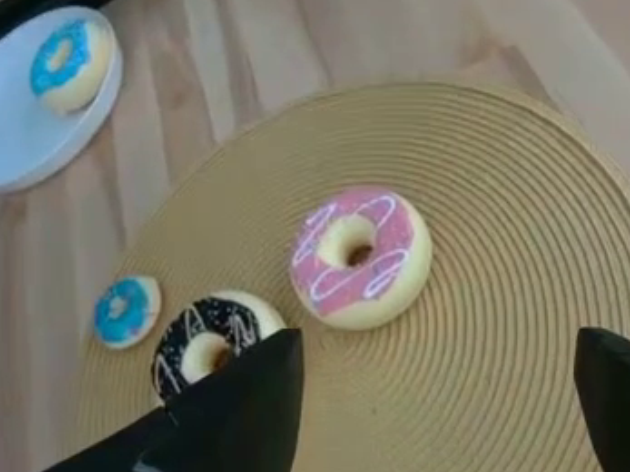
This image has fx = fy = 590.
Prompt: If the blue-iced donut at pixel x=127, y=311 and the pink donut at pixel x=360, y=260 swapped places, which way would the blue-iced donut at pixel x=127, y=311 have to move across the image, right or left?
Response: right

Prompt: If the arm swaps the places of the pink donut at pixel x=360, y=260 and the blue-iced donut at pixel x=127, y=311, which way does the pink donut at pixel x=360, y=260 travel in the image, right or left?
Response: left

